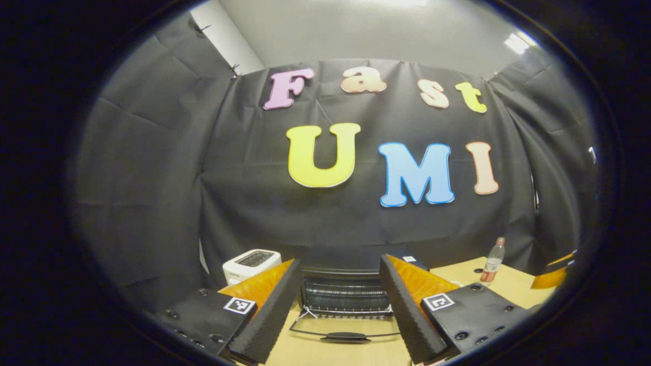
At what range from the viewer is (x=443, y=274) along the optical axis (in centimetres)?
53.5

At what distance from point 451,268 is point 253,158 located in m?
1.154

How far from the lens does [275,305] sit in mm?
74

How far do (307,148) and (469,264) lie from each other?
1040mm

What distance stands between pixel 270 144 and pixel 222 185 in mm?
350

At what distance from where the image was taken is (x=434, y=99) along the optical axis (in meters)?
0.770

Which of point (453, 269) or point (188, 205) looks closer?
point (453, 269)

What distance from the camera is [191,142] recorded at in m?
0.720

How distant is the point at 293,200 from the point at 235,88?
3.520 ft

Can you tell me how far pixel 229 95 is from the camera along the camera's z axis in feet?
3.189

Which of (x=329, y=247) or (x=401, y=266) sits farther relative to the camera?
(x=329, y=247)

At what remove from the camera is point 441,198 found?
2.214ft

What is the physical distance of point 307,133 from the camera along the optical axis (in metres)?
0.816

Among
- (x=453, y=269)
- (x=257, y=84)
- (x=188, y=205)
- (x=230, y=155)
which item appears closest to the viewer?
(x=453, y=269)

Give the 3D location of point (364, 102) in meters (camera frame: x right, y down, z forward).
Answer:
(0.204, -0.489, 0.829)

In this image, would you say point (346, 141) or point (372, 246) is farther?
point (346, 141)

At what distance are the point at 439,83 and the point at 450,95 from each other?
4.73 inches

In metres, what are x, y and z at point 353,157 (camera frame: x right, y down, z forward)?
(0.122, -0.127, 0.760)

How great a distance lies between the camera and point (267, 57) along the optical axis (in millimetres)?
1934

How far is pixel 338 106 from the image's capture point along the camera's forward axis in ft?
2.770

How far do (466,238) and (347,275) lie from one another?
2.193ft

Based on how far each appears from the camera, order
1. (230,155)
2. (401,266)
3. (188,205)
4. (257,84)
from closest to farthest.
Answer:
(401,266) < (188,205) < (230,155) < (257,84)

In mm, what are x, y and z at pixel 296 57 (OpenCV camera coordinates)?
(-490, -2170, 2010)
